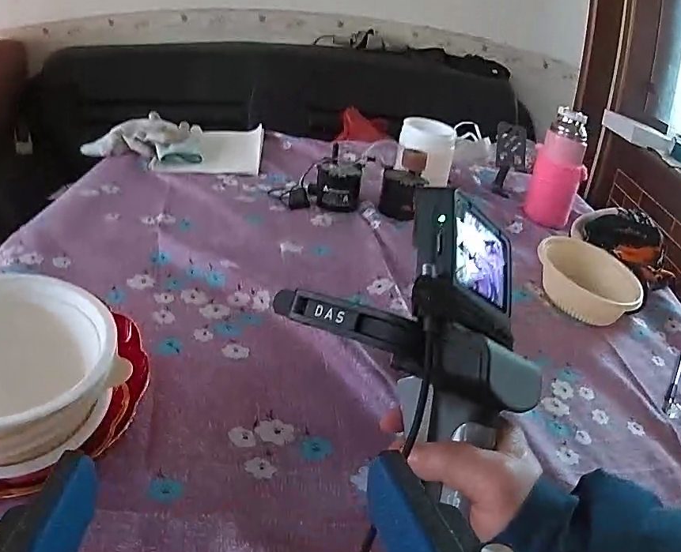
**Does the pink bottle near (556, 177) appear closer to the camera than the spot at (347, 62) in this picture? Answer in JSON.**
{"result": true}

**Does the dark patterned bowl near (623, 236) appear closer to the camera than the spot at (234, 9) in this picture? Answer in JSON.**
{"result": true}

**Does the spot at (537, 435) appear closer to the camera than the dark sofa near (275, 90) in this picture? Answer in JSON.**
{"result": true}

**Does the spot at (101, 388) appear closer to the camera than the spot at (28, 147) in this picture? Answer in JSON.**
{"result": true}

**Does the spot at (221, 99) appear closer to the camera than the spot at (513, 457) in this picture? Answer in JSON.**
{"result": false}

**How far would I have to move to get from the spot at (513, 457) to the pink bottle near (556, 177) in a straight line (centimetres)? Answer in JSON.**
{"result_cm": 57.1}

